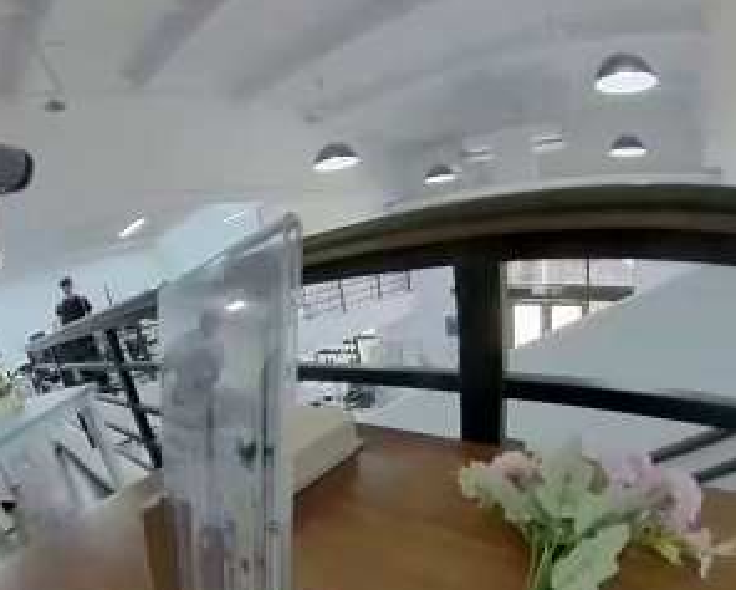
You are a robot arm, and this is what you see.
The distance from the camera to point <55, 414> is 101 cm.
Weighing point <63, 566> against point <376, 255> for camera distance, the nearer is point <63, 566>.
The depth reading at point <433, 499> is 33 cm.
